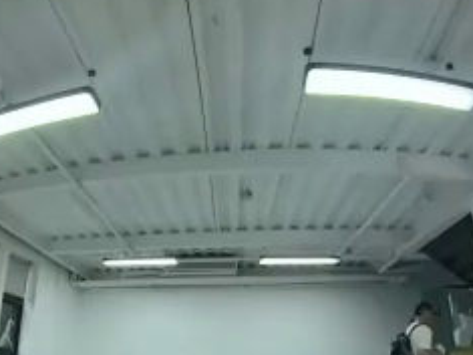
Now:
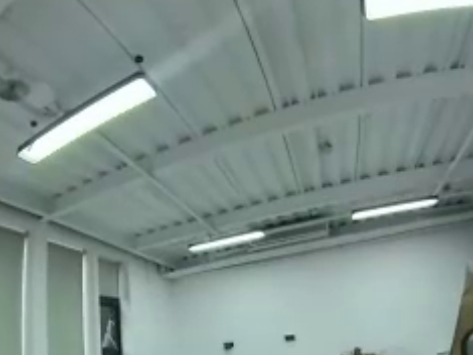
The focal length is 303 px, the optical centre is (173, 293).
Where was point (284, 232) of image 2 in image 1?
[196, 264]
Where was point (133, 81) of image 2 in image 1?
[81, 93]
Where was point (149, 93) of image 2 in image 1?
[93, 108]
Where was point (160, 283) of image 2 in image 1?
[68, 290]
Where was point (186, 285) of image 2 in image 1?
[94, 297]
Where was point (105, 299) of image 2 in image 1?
[9, 297]
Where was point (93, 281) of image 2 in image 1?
[0, 276]
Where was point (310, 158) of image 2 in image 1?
[231, 201]
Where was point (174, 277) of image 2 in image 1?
[83, 287]
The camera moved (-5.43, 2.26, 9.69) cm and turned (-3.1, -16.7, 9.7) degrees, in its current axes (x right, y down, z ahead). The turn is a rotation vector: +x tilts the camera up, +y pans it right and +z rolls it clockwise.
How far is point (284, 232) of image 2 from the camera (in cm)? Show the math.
In image 1: (196, 264)
Lens distortion: small
Without the rotation = (196, 264) rotated by (3.1, 16.7, -9.7) degrees = (282, 233)
Disparity in x = 282 - 284 = -2 px, too small to triangulate
Depth ≈ 450.9 cm
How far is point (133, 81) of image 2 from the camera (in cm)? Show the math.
In image 1: (81, 93)
Lens distortion: too large to triangulate
Depth ≈ 151.9 cm
